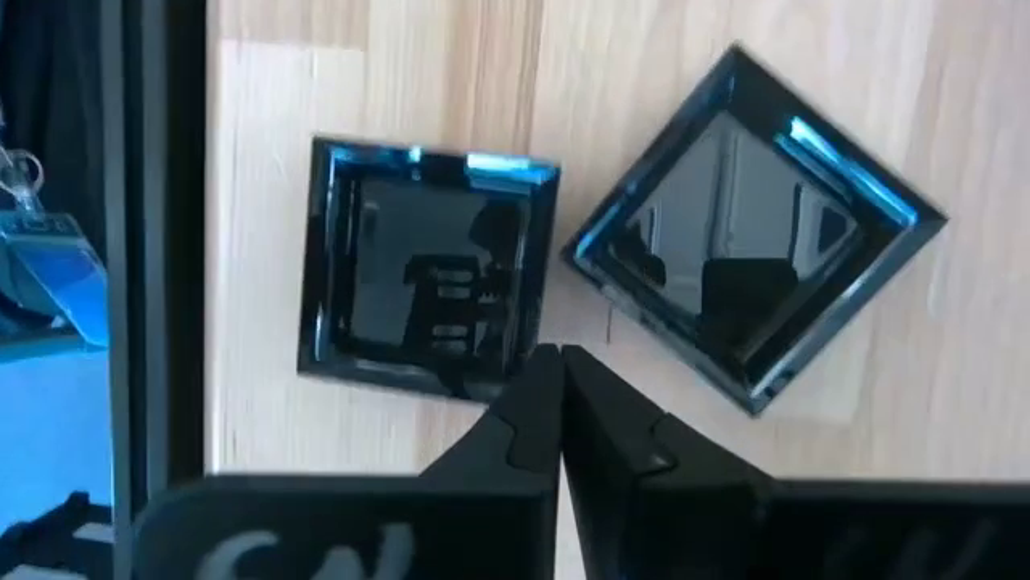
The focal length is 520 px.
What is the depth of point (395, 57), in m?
0.152
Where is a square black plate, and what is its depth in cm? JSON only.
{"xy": [757, 226], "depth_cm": 13.5}
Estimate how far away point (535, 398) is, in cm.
7.8
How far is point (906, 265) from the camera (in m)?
0.142
